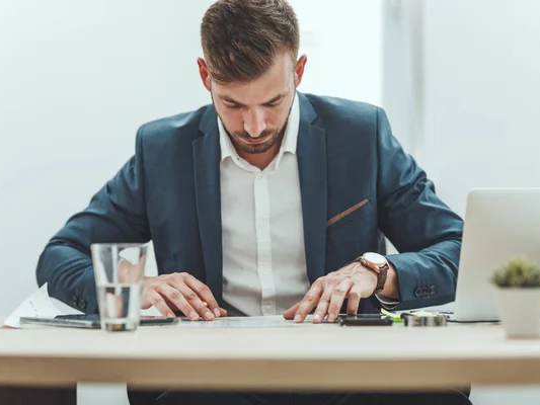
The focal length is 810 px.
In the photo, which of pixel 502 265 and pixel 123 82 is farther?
pixel 123 82

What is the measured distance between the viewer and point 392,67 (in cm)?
266

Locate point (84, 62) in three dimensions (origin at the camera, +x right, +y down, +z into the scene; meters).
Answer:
(-0.60, -0.45, 2.62)

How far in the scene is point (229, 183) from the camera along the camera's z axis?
2139 mm

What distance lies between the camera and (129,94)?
8.57 ft

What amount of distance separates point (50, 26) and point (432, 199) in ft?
4.52

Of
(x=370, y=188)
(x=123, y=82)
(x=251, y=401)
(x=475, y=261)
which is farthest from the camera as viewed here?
(x=123, y=82)

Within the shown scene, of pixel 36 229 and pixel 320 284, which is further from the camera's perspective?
pixel 36 229

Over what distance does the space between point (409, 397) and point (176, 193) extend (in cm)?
87

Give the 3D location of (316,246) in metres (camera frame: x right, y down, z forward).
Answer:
(0.12, 0.11, 2.04)

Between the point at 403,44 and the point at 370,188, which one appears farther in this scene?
the point at 403,44

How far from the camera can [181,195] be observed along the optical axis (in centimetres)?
212

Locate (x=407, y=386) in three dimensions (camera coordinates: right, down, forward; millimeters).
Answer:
(139, 185, 814)

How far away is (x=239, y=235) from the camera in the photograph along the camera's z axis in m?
2.10

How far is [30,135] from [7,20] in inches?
15.0

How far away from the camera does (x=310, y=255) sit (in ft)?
6.71

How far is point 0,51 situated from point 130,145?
1.71 feet

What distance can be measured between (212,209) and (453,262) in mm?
629

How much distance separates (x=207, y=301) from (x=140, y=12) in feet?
4.46

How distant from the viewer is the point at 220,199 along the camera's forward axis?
210cm

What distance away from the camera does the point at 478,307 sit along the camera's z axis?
53.0 inches

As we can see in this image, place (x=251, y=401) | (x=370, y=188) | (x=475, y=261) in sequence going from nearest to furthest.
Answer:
(x=475, y=261) → (x=251, y=401) → (x=370, y=188)

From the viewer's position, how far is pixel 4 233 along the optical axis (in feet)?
8.62
